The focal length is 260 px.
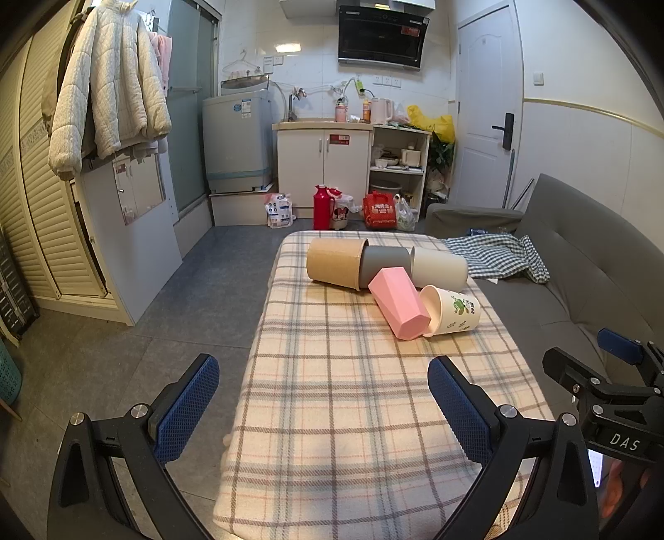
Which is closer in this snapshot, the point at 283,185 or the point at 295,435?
the point at 295,435

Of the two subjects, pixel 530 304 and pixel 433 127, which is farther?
pixel 433 127

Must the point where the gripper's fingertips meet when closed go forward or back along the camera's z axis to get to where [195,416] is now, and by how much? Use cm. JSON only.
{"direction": "back", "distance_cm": 5.1}

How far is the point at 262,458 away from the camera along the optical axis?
0.663 feet

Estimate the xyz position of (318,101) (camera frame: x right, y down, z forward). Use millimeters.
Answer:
(-32, -1581, 1794)

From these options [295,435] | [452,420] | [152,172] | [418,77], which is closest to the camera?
[452,420]

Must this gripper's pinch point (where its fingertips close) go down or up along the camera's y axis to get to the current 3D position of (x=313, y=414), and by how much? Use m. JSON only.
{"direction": "down", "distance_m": 0.103}

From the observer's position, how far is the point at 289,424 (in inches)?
9.31

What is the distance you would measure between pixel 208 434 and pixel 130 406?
1.148 ft

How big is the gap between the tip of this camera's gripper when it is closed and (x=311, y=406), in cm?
15.9

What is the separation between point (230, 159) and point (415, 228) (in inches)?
60.65

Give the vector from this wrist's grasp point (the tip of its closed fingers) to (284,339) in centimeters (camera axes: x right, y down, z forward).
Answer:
(-5.1, 4.0, 20.4)

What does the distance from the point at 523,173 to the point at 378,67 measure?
5.005 ft

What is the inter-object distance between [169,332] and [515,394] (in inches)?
47.68

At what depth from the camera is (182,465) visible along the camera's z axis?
53.5 cm

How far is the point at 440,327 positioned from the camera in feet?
0.999

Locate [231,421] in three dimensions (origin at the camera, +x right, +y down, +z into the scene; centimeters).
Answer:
(-29.0, 43.6, 69.0)

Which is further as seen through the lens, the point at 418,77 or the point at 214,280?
the point at 418,77

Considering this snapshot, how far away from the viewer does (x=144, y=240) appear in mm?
1070

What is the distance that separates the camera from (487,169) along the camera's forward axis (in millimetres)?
1379

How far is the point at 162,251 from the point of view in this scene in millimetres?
1255

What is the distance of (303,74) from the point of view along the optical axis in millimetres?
1651

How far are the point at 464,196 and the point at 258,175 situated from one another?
5.381ft

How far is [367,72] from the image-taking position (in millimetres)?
1622

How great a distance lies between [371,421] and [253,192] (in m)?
1.889

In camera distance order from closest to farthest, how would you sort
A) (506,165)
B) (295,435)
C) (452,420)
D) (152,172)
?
(452,420) → (295,435) → (152,172) → (506,165)

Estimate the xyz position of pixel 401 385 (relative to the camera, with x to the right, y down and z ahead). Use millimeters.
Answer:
(94, 120, 278)
